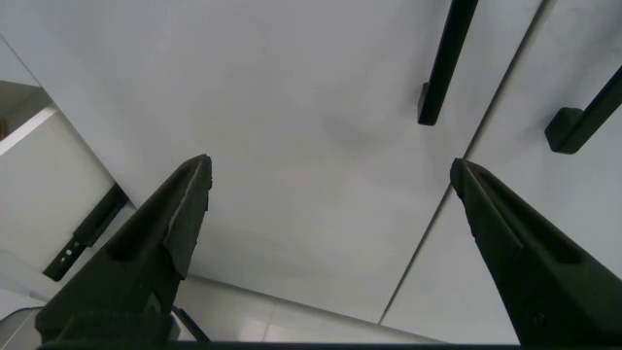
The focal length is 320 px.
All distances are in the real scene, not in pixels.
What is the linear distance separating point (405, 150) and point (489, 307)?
11.71 inches

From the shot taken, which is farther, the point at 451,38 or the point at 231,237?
the point at 231,237

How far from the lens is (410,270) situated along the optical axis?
0.400 m

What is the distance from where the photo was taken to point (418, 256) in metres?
0.370

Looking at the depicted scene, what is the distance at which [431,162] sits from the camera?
0.259 meters

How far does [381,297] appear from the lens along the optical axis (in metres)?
0.479

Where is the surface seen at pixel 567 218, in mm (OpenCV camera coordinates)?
(216, 35, 264)

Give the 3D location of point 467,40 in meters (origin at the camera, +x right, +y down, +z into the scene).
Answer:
(0.091, -0.078, 0.181)

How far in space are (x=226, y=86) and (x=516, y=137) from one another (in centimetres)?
21.5

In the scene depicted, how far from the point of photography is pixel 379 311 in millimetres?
527

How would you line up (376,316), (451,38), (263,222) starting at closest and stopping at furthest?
(451,38) < (263,222) < (376,316)

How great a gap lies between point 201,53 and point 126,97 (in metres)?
0.104

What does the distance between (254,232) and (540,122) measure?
1.099ft

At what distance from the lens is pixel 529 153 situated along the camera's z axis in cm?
22.8

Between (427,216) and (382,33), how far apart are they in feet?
0.618

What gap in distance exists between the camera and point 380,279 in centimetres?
43.9

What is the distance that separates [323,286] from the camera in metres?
0.508

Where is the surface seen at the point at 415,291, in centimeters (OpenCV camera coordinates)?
(14.6, 15.8, 43.6)

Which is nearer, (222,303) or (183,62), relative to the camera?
(183,62)

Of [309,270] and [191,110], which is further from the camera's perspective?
[309,270]

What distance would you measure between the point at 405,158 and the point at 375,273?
220 mm

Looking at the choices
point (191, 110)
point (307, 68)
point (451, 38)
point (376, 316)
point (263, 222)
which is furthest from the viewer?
point (376, 316)

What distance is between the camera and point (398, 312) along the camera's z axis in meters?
0.505
